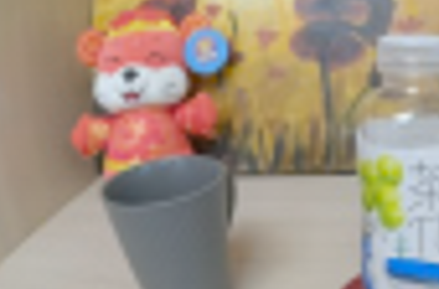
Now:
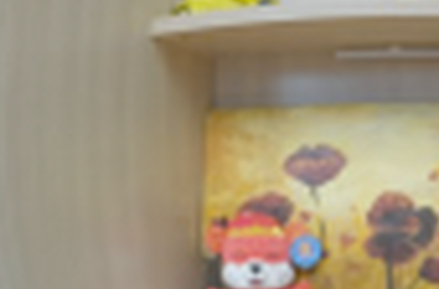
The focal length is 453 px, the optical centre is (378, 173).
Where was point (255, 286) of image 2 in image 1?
[132, 102]
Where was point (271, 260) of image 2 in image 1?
[154, 64]
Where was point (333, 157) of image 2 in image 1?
out of view
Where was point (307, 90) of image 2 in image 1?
out of view
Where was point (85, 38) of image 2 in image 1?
out of view
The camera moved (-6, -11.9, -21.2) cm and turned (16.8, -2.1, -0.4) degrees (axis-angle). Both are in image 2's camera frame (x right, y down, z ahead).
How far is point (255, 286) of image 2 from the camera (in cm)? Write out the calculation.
In image 1: (132, 102)
Lens distortion: too large to triangulate
Estimated depth ≈ 65.4 cm
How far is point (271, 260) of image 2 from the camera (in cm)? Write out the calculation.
In image 1: (154, 64)
Lens distortion: too large to triangulate
Estimated depth ≈ 66.7 cm
